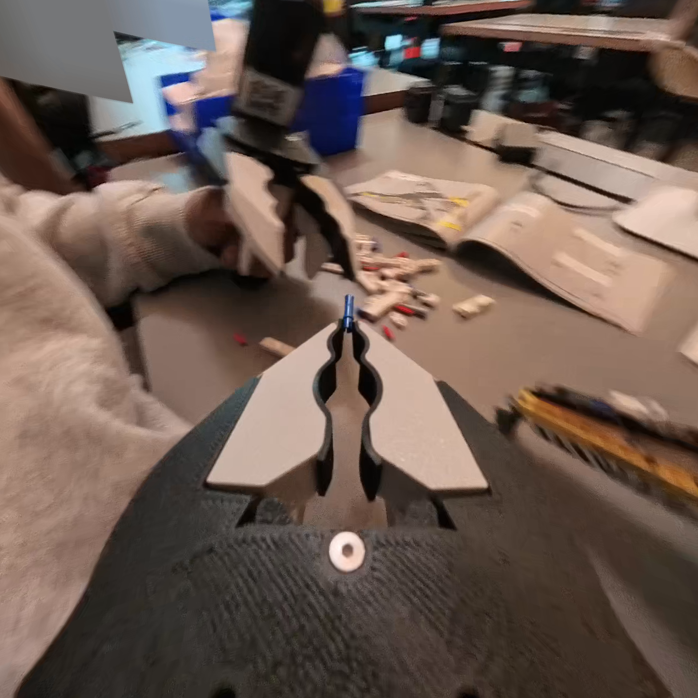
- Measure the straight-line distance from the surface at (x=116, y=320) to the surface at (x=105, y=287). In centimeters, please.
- 3.7 centimeters.
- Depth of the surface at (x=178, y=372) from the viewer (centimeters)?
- 23.4 centimeters.
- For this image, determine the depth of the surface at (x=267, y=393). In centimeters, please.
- 8.8 centimeters.
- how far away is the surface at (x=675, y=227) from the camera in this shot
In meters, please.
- 0.338 meters.
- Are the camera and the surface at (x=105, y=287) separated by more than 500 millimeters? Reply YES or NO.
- NO.
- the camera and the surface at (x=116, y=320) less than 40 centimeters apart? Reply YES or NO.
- YES.
